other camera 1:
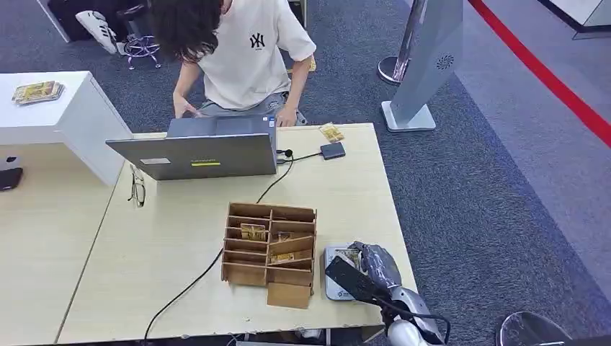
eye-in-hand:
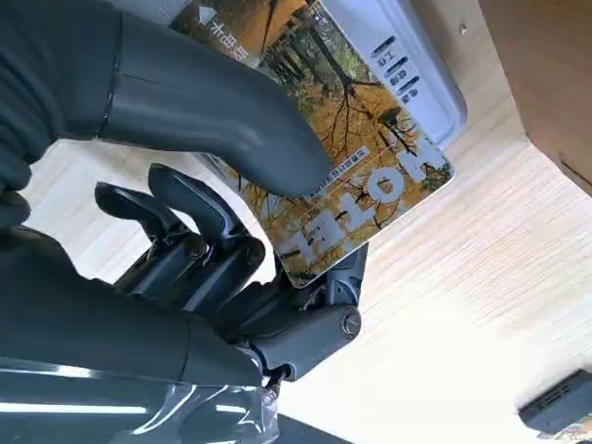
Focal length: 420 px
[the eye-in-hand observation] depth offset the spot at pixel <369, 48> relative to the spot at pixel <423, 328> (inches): -5.1
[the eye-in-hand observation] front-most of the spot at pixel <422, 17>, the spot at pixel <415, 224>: spot at pixel <422, 17>
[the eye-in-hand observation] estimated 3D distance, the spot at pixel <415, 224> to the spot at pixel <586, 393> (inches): 11.0
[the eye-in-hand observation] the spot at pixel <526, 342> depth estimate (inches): 11.9
